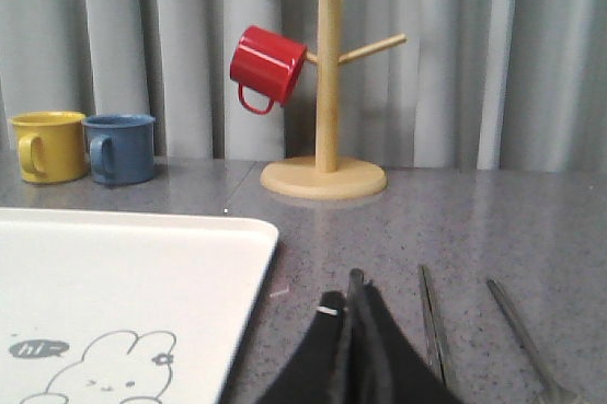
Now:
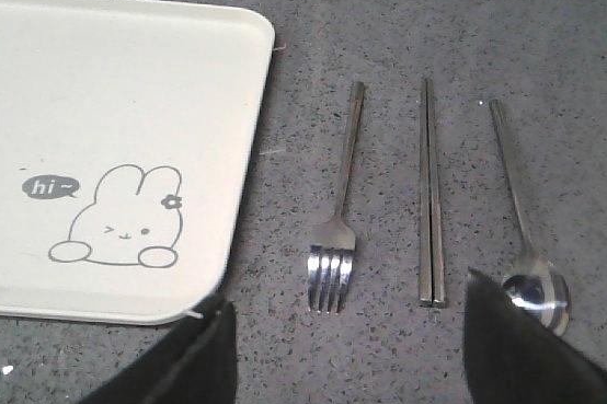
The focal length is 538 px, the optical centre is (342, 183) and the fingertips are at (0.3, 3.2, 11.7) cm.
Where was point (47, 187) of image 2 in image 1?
[35, 349]
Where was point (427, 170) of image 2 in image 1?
[433, 329]
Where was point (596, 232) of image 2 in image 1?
out of view
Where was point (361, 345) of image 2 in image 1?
out of view
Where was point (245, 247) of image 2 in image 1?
[238, 399]
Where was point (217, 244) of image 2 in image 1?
[206, 395]
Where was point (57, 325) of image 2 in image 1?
out of view
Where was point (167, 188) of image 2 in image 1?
[160, 348]
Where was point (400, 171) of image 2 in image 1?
[404, 333]
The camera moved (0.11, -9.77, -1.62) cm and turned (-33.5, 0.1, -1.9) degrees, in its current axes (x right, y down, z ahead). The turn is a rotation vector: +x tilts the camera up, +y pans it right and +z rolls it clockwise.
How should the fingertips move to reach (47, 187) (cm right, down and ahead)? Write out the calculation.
Match in image 1: (35, 349)
Lens distortion: small
Corrected for the turn = (35, 349) rotated by (33.5, -0.1, 1.9) degrees = (33, 15)
Disparity in y = 15 − 187 = -172 px
Pixels from centre = 15 − 183 = -168 px
Depth = (focal length × move down − pixels from centre × move ahead) / disparity = (538 × (-9.77) − (-168) × (-1.62)) / (-172) = (-5256.26 − 272.16) / (-172) = -5528.42 / (-172) = 32.1 cm
Right of the camera ≈ -17.4 cm
Down from the camera ≈ 0.3 cm
From the fingertips = (right, down, depth) − fingertips = (-17.4, 0.3, 32.1) − (0.3, 3.2, 11.7) = (-17.7, -2.9, 20.4) cm
Between the fingers? no
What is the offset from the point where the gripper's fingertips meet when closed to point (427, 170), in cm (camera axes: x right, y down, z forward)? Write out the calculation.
Match in image 1: (433, 329)
Lens distortion: small
Corrected for the turn = (433, 329) rotated by (33.5, -0.1, 1.9) degrees = (434, 8)
Disparity in y = 8 − 170 = -162 px
Pixels from centre = 8 − 183 = -175 px
Depth = (focal length × move down − pixels from centre × move ahead) / disparity = (538 × (-9.77) − (-175) × (-1.62)) / (-162) = (-5256.26 − 283.5) / (-162) = -5539.76 / (-162) = 34.2 cm
Right of the camera = (x − centre x) × depth / focal length = (427 − 342) × 34.2 / 538 = 5.4 cm
Down from the camera = (y − centre y) × depth / focal length = (170 − 183) × 34.2 / 538 = -0.8 cm
From the fingertips = (right, down, depth) − fingertips = (5.4, -0.8, 34.2) − (0.3, 3.2, 11.7) = (5.1, -4.0, 22.5) cm
Between the fingers? no
